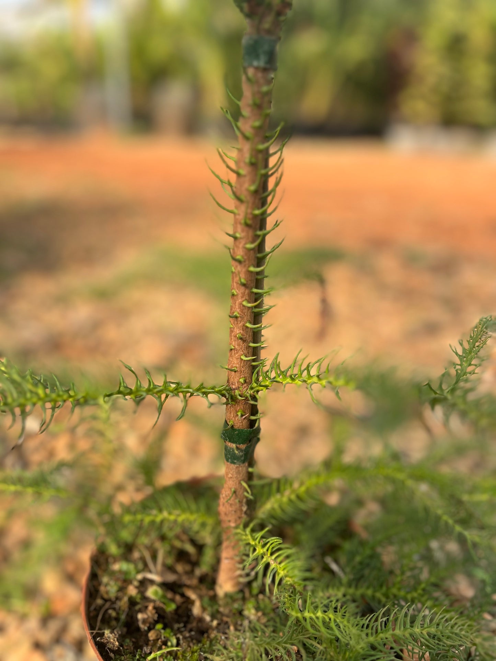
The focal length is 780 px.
<question>1.8 inches of clearance, enough for the dark green tape wrap at 237,441?
1: No 2: Yes</question>
<answer>2</answer>
<question>i need the depth for the dark green tape wrap at 237,441
1: 5.3 inches 2: 15.1 inches 3: 8.9 inches 4: 3.1 inches</question>
<answer>2</answer>
